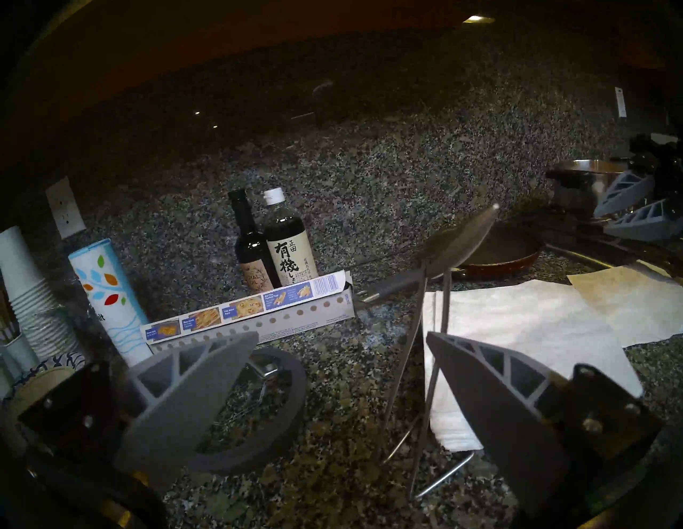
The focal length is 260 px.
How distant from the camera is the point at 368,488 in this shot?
175mm

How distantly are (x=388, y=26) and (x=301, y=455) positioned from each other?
2.186 ft

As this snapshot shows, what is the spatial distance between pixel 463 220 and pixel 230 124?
0.537 meters

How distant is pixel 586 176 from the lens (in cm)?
36.3

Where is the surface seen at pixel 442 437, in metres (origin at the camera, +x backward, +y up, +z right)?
(-0.177, -0.128, 0.075)

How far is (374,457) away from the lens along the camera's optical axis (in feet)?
0.648

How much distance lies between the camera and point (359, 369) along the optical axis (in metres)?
0.296

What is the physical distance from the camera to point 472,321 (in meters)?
0.252

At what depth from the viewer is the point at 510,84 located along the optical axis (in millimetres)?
517

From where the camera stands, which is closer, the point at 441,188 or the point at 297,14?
the point at 297,14

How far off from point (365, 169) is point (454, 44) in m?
0.336

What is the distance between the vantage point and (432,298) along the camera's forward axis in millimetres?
304

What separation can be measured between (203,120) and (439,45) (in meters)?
0.489

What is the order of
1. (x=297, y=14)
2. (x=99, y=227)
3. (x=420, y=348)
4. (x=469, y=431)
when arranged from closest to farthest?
(x=469, y=431), (x=420, y=348), (x=297, y=14), (x=99, y=227)

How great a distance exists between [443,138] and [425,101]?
0.285ft

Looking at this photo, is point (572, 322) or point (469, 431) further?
point (572, 322)

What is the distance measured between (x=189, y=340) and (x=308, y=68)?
1.633 ft

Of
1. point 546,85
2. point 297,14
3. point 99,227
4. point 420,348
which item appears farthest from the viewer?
point 546,85

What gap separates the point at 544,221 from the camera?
496mm

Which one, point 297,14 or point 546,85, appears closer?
point 297,14

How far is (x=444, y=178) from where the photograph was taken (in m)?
0.556

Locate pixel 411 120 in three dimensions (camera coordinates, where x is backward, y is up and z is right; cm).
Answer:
(-50.1, 29.4, 14.4)

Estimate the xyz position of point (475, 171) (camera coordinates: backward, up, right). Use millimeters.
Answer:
(-568, 217, 311)
